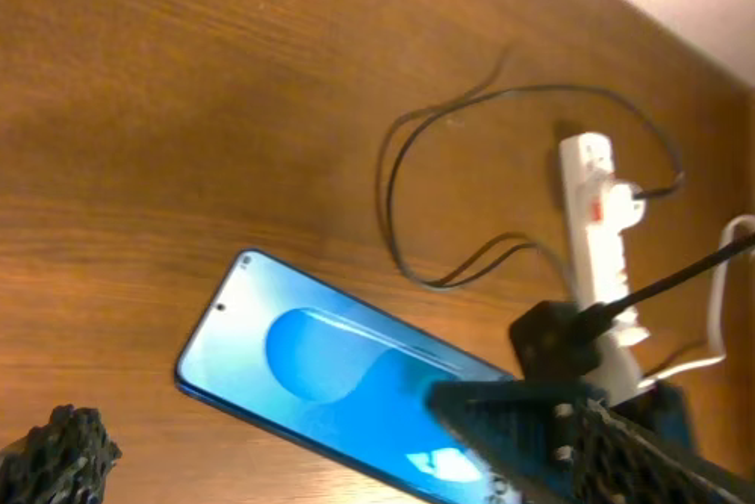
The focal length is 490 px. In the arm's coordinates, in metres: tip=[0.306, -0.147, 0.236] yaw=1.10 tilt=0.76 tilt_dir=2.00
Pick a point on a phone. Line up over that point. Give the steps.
Phone: at (298, 359)
Spot straight below the gripper: (196, 375)
Error right in the image ≈ 0.042 m
Error up in the image ≈ 0.005 m
Image right, in the arm's axes = (cos(yaw), sin(yaw)) = (cos(1.10), sin(1.10)) = (0.454, 0.891)
Image up, in the arm's axes = (-sin(yaw), cos(yaw)) = (-0.891, 0.454)
Move = error right × image right + error up × image up = 0.042 × (0.454, 0.891) + 0.005 × (-0.891, 0.454) = (0.015, 0.040) m
Goal = tip + move = (0.306, -0.147) + (0.015, 0.040) = (0.321, -0.107) m
Distance to move = √(0.015² + 0.040²) = 0.043 m
Lined up before moving (within 0.02 m)? 0.043 ≥ 0.02, so no
